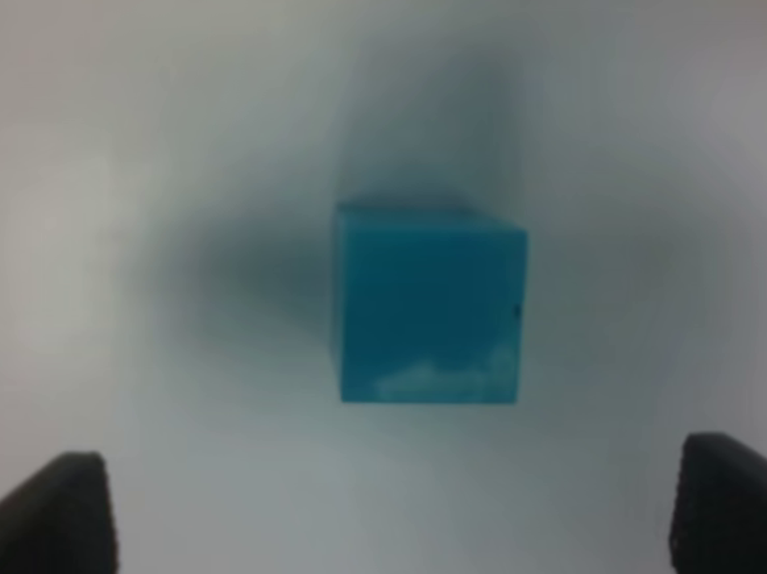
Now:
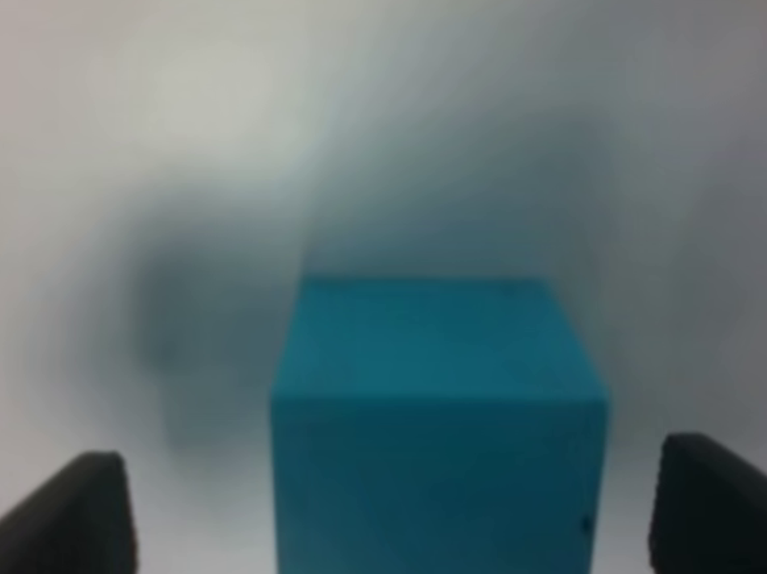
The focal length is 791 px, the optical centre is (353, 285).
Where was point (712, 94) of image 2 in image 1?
[578, 102]
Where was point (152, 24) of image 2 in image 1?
[264, 48]
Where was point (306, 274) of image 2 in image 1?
[345, 204]
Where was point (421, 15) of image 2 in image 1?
[419, 51]
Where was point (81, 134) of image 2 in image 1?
[213, 112]
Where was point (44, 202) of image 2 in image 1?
[185, 153]
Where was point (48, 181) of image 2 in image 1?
[189, 140]
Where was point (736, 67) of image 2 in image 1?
[590, 88]
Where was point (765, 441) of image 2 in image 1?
[619, 316]
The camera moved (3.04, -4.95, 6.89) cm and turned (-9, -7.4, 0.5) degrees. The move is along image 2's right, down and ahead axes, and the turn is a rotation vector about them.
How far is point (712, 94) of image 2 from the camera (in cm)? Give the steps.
In image 1: (578, 102)
Lens distortion: small
Without the rotation = (578, 102) rotated by (9, 7.4, -0.5) degrees = (707, -51)
Parallax in y = -51 - 94 = -145 px
Pixels from centre = -51 - 285 = -336 px
Depth = (focal length × move down - pixels from centre × move ahead) / parallax = (791 × (-4.95) - (-336) × 6.89) / (-145) = (-3915.45 - (-2315.04)) / (-145) = -1600.41 / (-145) = 11.0 cm
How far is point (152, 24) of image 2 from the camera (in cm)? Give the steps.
In image 1: (264, 48)
Lens distortion: small
Without the rotation = (264, 48) rotated by (9, 7.4, -0.5) degrees = (362, -93)
Parallax in x = 362 - 152 = 210 px
Pixels from centre = 362 - 353 = 9 px
Depth = (focal length × move right - pixels from centre × move ahead) / parallax = (791 × 3.04 - 9 × 6.89) / 210 = (2404.64 - 62.01) / 210 = 2342.63 / 210 = 11.2 cm
